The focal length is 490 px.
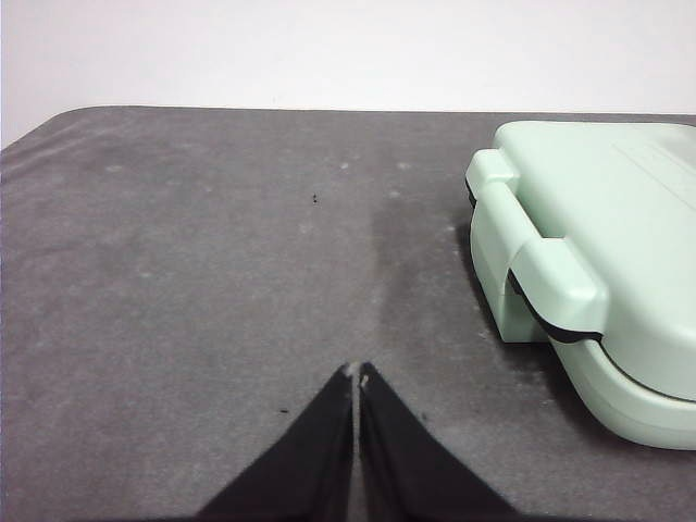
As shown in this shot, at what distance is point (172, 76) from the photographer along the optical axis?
65.4 centimetres

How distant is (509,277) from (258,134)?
42.0 centimetres

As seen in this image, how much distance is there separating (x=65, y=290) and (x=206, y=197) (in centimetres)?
15.4

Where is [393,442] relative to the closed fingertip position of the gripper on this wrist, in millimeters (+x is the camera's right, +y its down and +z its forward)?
(5, 1, -40)

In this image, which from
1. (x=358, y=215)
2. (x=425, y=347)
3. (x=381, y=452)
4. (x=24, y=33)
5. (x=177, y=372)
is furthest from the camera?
(x=24, y=33)

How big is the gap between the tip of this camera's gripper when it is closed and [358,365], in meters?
0.159

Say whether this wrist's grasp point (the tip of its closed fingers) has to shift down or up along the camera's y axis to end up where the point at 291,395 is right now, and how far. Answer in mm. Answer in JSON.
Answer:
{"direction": "down", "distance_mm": 42}

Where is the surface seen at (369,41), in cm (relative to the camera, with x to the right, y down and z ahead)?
(1.7, -28.4, 64.1)

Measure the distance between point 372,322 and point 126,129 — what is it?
0.450 m

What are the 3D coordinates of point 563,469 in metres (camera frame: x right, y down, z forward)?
(0.097, 0.097, 0.231)

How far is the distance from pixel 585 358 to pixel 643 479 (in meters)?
0.062

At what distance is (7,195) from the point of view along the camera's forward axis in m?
0.447

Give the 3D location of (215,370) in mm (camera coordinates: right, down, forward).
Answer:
(-78, 61, 277)

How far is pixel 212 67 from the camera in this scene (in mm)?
651

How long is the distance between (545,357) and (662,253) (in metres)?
0.094

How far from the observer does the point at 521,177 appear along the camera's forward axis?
314 mm

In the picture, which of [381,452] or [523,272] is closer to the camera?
[381,452]

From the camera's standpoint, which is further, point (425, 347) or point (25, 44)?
point (25, 44)

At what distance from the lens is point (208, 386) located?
267 mm

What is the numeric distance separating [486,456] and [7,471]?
0.723ft

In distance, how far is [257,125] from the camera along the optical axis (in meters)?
0.624

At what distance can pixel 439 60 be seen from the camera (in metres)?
0.658

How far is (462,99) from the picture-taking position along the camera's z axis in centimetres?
68.9

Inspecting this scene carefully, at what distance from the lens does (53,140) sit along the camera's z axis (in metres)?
0.565

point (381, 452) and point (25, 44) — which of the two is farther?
point (25, 44)

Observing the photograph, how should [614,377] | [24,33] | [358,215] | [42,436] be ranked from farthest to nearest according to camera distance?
[24,33]
[358,215]
[42,436]
[614,377]

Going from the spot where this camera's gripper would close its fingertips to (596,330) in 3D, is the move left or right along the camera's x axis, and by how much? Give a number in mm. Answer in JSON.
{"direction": "right", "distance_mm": 104}
